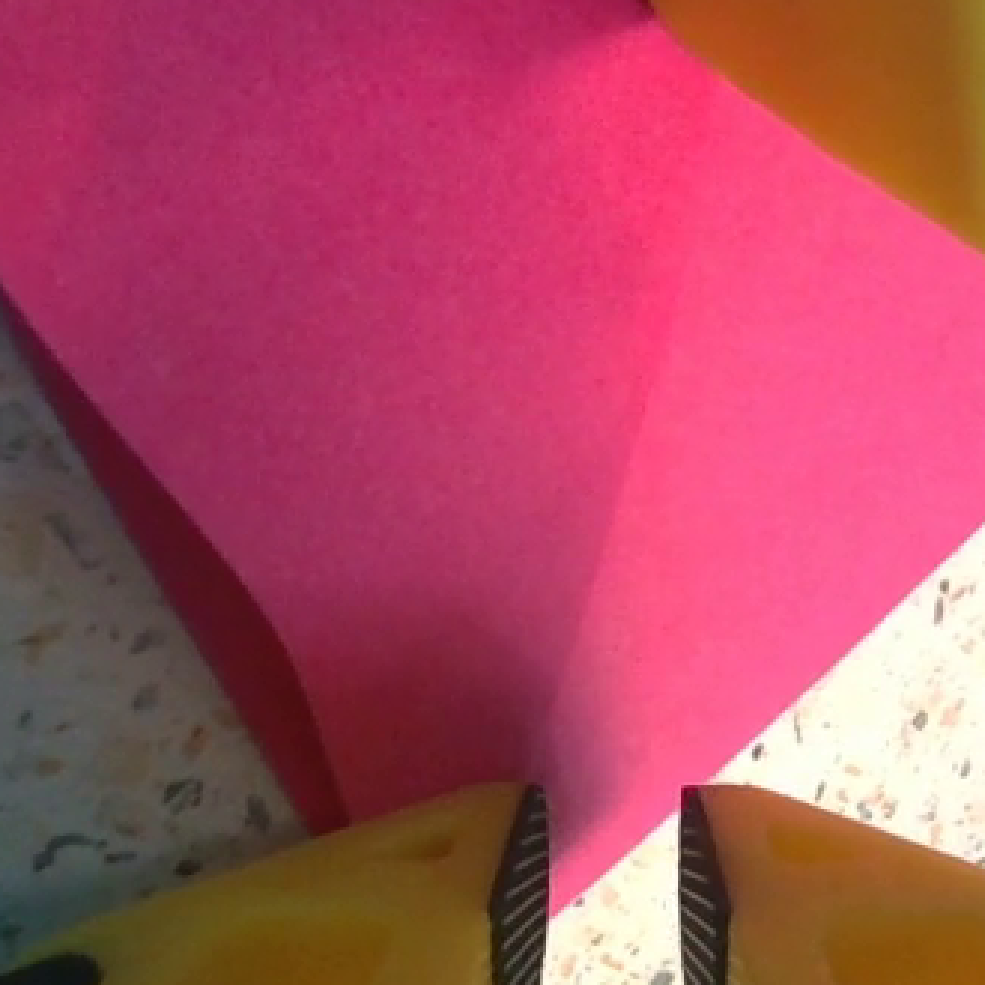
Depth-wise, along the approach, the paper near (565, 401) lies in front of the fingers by 1.3 cm.
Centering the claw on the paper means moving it 0.4 cm left and 3.3 cm up.
